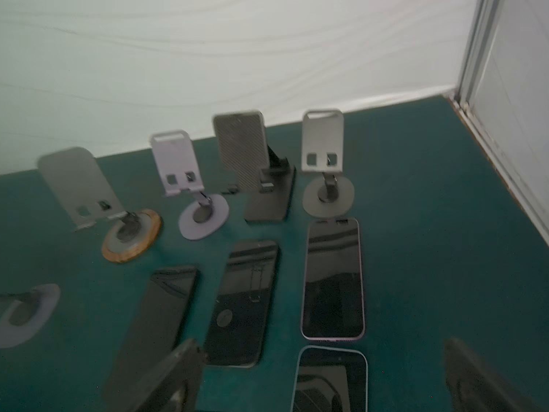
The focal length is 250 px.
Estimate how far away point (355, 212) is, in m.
0.374
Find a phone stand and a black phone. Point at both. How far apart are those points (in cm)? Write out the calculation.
Phone stand: pixel (204, 216), depth ≈ 41.2 cm
Black phone: pixel (330, 400), depth ≈ 24.0 cm
Offset in the image plane ≈ 26.0 cm
Depth offset = 41.2 - 24.0 = 17.2 cm
Straight-line distance = √(offset in the image plane² + depth offset²) = √(26.0² + 17.2²) = 31.2 cm
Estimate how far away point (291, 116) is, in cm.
54.6
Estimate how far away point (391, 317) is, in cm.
28.0
